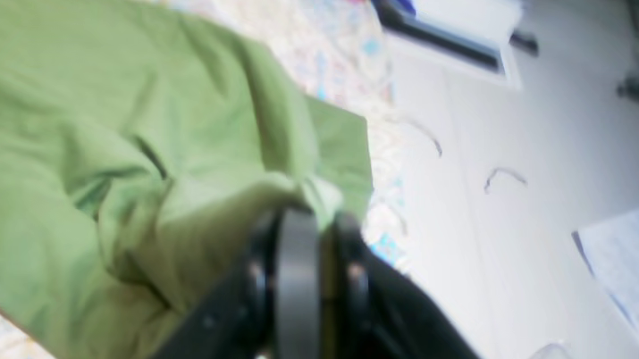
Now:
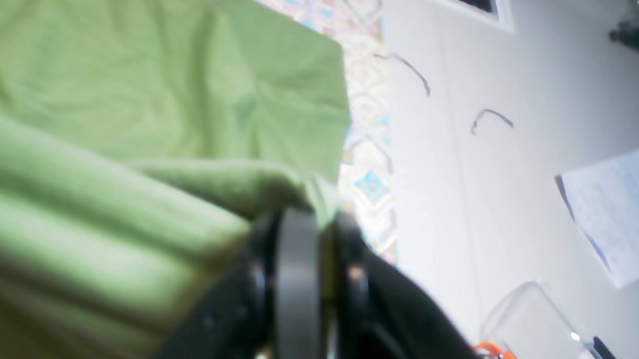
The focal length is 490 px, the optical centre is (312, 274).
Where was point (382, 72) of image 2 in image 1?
[393, 136]
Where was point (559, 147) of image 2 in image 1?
[574, 203]
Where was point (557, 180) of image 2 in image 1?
[574, 237]
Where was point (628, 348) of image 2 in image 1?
out of view
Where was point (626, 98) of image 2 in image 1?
out of view
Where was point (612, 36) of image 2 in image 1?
[619, 91]
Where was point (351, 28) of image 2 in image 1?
[362, 94]
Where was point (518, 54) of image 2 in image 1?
[529, 113]
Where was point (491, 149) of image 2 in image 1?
[505, 208]
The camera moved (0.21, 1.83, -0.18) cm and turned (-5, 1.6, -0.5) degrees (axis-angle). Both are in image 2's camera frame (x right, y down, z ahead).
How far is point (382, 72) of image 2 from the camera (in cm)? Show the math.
In image 1: (393, 136)
Lens distortion: small
With the camera's turn undone = (393, 136) rotated by (5, -1.6, 0.5) degrees = (383, 90)
Disparity in y = 90 - 72 = 18 px
Pixels from centre = 90 - 274 = -184 px
Depth = (focal length × move down - pixels from centre × move ahead) / disparity = (490 × 1.83 - (-184) × (-0.18)) / 18 = (896.7 - 33.12) / 18 = 863.58 / 18 = 48.0 cm
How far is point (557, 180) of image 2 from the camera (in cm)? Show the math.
In image 1: (574, 237)
Lens distortion: small
With the camera's turn undone = (574, 237) rotated by (5, -1.6, 0.5) degrees = (560, 197)
Disparity in y = 197 - 180 = 17 px
Pixels from centre = 197 - 274 = -77 px
Depth = (focal length × move down - pixels from centre × move ahead) / disparity = (490 × 1.83 - (-77) × (-0.18)) / 17 = (896.7 - 13.86) / 17 = 882.84 / 17 = 51.9 cm
